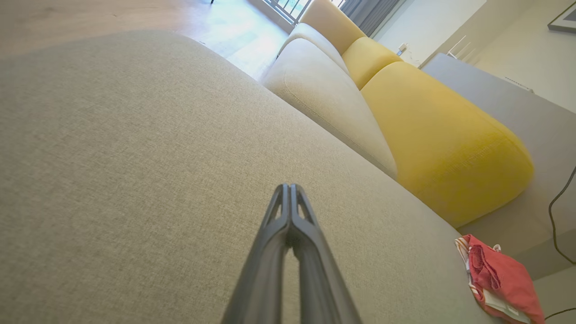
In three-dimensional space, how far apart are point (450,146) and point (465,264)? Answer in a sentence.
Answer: The distance from point (450,146) to point (465,264) is 44.9 centimetres.
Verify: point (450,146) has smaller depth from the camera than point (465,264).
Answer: No.
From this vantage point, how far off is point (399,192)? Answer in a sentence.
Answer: Along the camera's viewing axis, point (399,192) is 49.9 centimetres out.
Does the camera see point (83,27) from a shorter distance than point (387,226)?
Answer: No.
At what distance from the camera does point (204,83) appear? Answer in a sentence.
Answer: Point (204,83) lies at roughly 30.5 centimetres from the camera.
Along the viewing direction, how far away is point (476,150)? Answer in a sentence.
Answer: Point (476,150) is at a depth of 69.0 centimetres.
